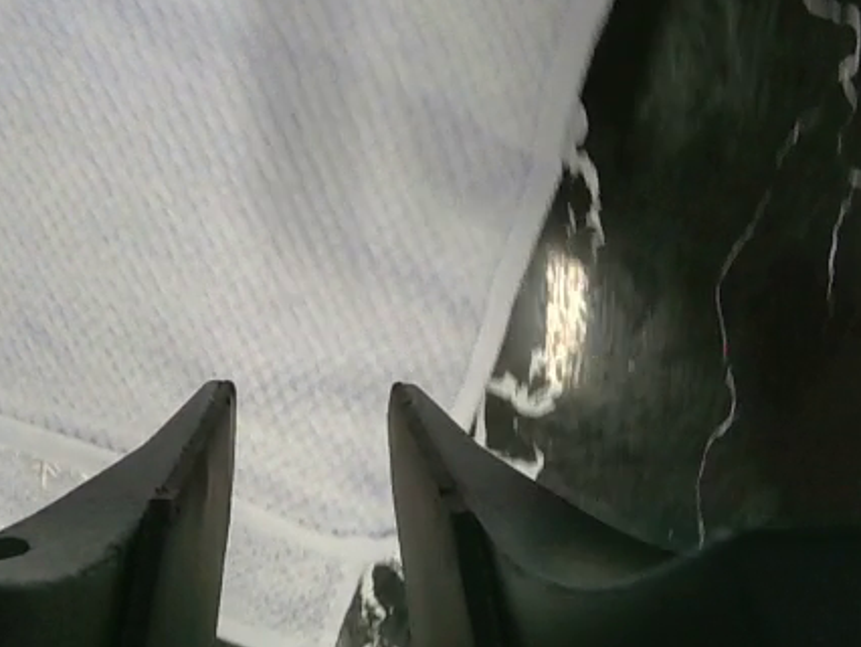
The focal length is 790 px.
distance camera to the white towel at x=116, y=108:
0.20 m
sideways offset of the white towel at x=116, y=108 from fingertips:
0.05 m to the left
